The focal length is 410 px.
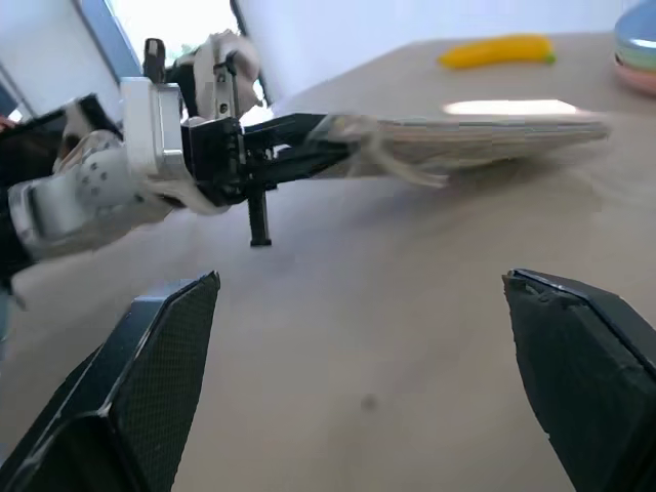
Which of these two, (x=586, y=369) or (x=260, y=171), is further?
(x=260, y=171)

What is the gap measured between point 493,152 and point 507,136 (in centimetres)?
1.5

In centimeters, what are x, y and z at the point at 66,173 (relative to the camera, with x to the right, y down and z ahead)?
(-18.0, -5.0, 27.7)

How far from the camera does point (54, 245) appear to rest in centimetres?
28.6

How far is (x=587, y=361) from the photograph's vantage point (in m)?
0.067

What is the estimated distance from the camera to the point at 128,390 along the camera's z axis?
0.059 meters

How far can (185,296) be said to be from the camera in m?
0.081

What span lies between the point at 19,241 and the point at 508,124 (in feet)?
1.210

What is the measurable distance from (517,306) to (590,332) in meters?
0.026

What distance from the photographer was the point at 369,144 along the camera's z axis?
27.0cm

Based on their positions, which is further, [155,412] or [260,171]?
[260,171]

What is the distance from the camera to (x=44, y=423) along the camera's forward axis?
0.055m

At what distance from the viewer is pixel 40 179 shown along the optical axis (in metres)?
0.282

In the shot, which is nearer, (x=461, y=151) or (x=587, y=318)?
(x=587, y=318)

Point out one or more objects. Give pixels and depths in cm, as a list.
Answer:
- pouch [482,138]: 29.7 cm

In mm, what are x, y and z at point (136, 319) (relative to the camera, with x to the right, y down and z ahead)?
(-33, 13, 70)

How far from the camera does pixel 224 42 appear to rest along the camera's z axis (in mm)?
285
